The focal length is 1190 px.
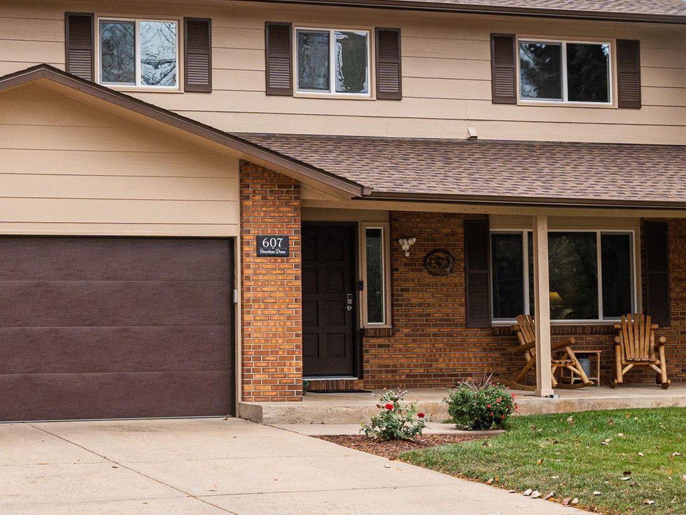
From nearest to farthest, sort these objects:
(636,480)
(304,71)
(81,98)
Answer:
(636,480), (81,98), (304,71)

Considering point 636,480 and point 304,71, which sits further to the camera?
point 304,71

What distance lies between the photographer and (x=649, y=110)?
18.5 metres

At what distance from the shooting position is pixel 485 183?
1525cm

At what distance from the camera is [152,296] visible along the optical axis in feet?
46.6

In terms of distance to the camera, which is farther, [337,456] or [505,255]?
[505,255]

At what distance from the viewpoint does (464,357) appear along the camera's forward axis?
17201 millimetres

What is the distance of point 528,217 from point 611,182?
1.52 m

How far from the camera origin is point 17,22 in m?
15.6

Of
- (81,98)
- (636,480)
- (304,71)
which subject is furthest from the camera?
(304,71)

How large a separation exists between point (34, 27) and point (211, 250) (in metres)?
4.11

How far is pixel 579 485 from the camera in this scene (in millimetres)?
9357

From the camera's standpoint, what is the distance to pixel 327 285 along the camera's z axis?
16800mm

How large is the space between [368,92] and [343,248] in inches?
90.2

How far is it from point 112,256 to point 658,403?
721 centimetres

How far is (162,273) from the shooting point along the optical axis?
1424 cm

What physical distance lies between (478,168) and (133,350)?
5.21 meters

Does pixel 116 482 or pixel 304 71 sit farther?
pixel 304 71

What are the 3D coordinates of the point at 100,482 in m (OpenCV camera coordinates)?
(-1.96, 1.82, 9.45)

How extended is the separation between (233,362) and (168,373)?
2.68 ft

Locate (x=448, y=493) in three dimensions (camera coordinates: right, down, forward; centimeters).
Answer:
(82, 185, 937)

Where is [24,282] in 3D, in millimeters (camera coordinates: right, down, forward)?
(-3719, 292, 13639)

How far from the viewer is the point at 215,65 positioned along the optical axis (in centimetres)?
1641
